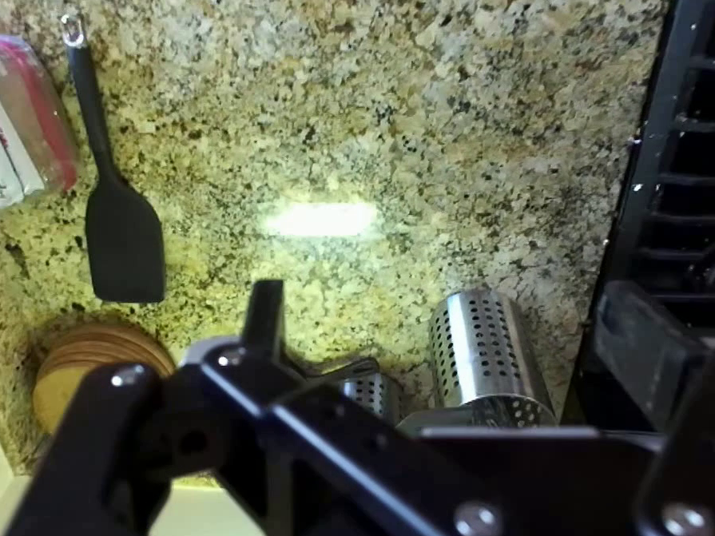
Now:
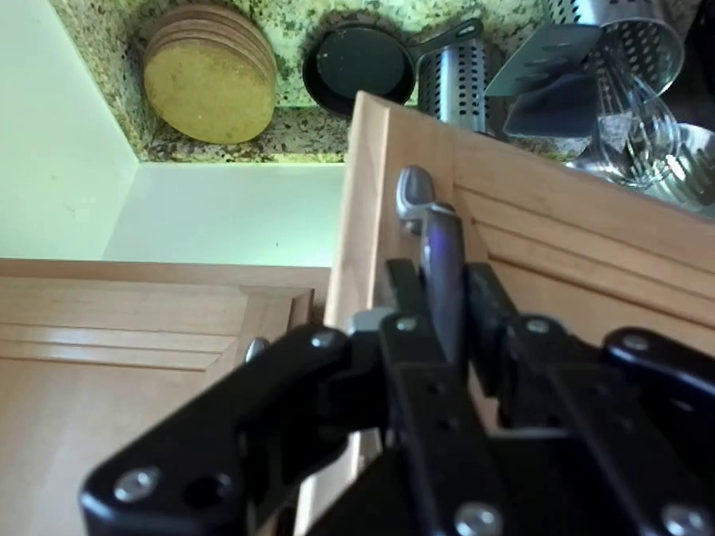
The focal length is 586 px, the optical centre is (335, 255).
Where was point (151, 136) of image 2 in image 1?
[34, 447]
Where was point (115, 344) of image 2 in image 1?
out of view
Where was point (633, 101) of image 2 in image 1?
hidden
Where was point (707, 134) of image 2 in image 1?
hidden
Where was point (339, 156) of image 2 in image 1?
hidden
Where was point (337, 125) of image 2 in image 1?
hidden
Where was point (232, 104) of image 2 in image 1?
hidden
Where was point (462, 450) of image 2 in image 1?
on the gripper
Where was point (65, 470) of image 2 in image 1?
out of view
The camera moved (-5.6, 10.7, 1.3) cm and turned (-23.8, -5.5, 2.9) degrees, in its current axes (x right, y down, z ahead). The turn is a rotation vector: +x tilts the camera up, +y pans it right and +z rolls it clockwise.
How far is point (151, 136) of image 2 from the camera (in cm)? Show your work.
Same point in image 1: (34, 447)
Lens distortion: small
Without the rotation = (34, 447) rotated by (23.8, 5.5, -2.9) degrees = (118, 206)
Parallax in y = 206 − 136 = 70 px
Pixels from centre = 206 − 255 = -49 px
Depth = (focal length × move down − pixels from centre × move ahead) ÷ parallax = (586 × 10.7 − (-49) × 1.3) ÷ 70 = (6270.2 − (-63.7)) ÷ 70 = 6333.9 ÷ 70 = 90.5 cm
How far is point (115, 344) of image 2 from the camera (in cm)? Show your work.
Same point in image 1: out of view, so can't triangulate
Depth ≈ 35.5 cm
